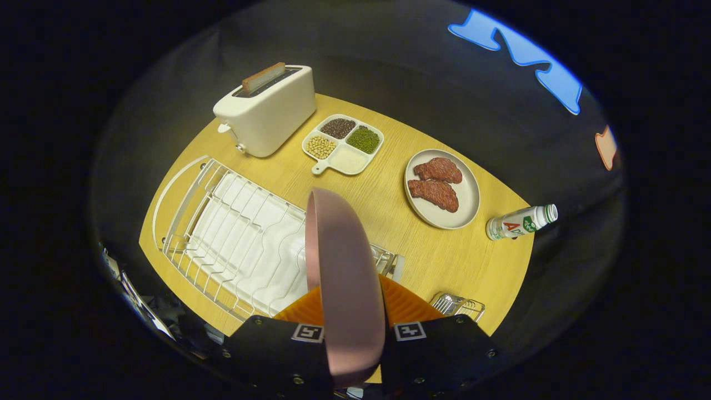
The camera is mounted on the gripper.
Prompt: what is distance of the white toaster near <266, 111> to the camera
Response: approximately 24.9 cm

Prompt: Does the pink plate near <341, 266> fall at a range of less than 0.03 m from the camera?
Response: nope

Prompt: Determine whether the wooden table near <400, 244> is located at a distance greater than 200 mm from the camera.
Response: yep

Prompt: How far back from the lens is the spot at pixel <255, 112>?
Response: approximately 22.9 cm

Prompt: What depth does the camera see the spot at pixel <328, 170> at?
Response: approximately 36.9 cm

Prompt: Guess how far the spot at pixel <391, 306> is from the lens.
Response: approximately 8.7 cm

